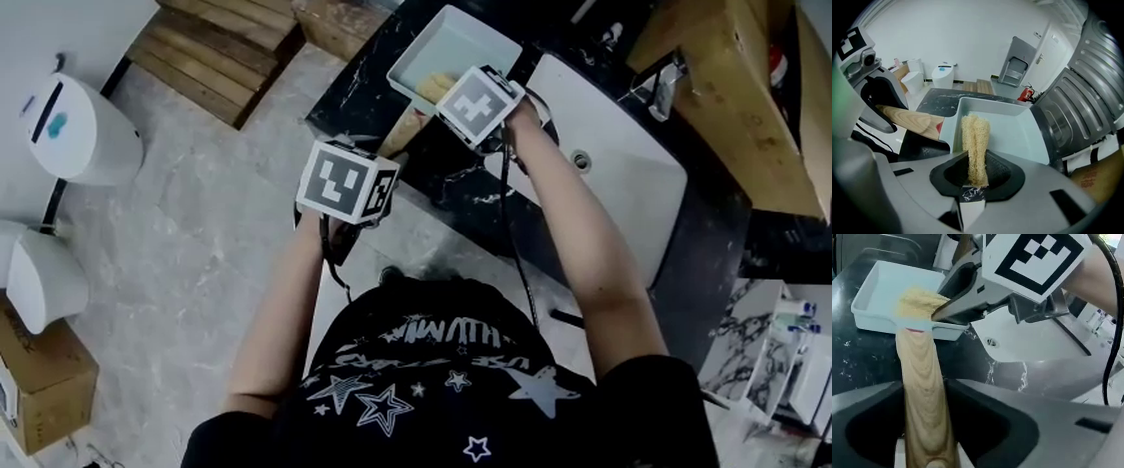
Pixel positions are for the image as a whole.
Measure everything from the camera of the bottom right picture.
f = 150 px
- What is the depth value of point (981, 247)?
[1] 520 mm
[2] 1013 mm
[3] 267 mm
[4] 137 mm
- [4]
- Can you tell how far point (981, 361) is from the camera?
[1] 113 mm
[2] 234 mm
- [2]
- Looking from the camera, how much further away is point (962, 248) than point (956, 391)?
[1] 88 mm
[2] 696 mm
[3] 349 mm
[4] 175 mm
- [2]
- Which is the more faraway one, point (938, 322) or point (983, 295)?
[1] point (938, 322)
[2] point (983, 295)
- [1]
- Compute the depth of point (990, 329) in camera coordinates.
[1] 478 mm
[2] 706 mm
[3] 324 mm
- [3]
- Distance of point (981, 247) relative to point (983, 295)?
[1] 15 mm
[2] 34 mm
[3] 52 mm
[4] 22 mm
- [3]
